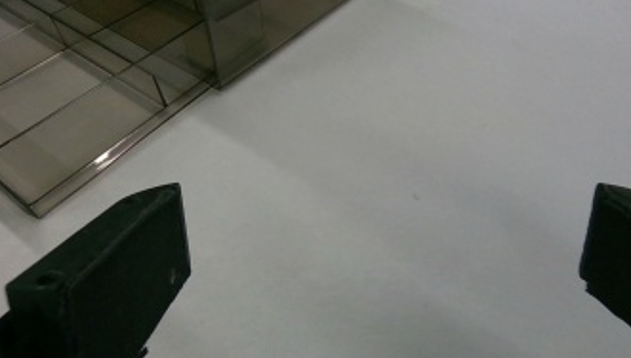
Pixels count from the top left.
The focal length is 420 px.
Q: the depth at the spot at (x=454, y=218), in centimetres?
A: In this image, the depth of the spot at (x=454, y=218) is roughly 15 cm.
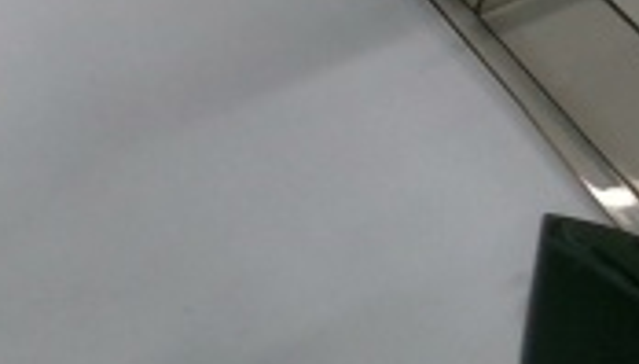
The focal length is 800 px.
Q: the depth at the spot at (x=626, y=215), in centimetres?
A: In this image, the depth of the spot at (x=626, y=215) is roughly 16 cm.
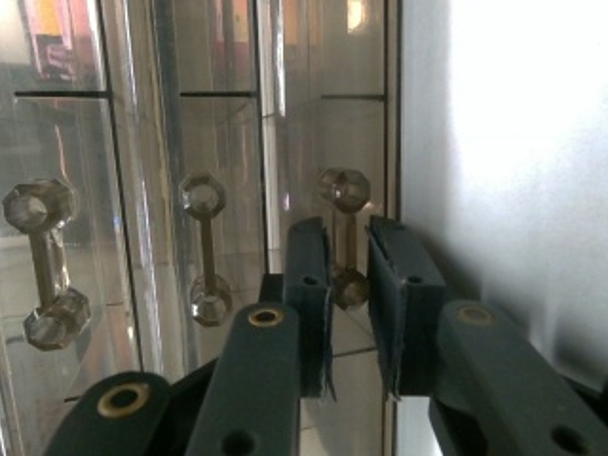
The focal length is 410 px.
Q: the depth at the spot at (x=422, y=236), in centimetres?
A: In this image, the depth of the spot at (x=422, y=236) is roughly 10 cm.
